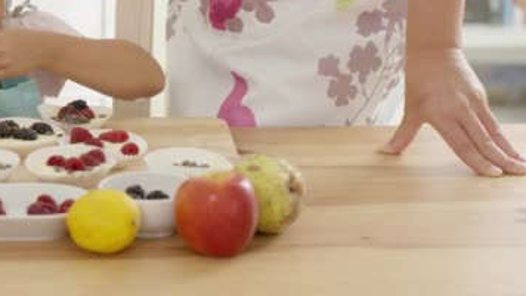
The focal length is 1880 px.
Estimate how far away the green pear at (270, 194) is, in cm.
184.2
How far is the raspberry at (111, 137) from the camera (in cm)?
210.7
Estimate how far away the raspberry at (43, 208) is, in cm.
185.1
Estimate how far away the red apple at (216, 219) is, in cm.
178.8
